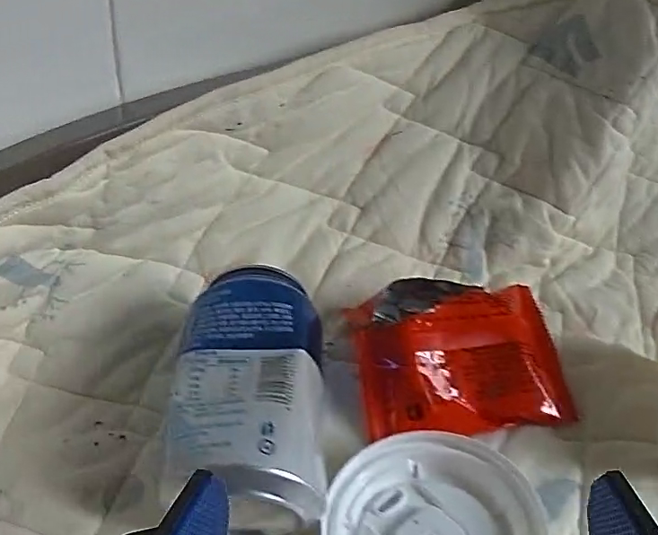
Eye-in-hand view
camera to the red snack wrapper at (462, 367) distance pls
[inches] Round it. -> roughly 10 inches
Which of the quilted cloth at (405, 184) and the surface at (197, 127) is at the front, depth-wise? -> the surface at (197, 127)
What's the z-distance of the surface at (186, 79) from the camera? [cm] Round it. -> roughly 29 centimeters
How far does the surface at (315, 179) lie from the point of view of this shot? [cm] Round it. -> roughly 33 centimeters
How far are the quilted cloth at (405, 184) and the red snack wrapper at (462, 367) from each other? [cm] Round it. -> roughly 12 centimeters
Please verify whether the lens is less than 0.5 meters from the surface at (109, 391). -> yes
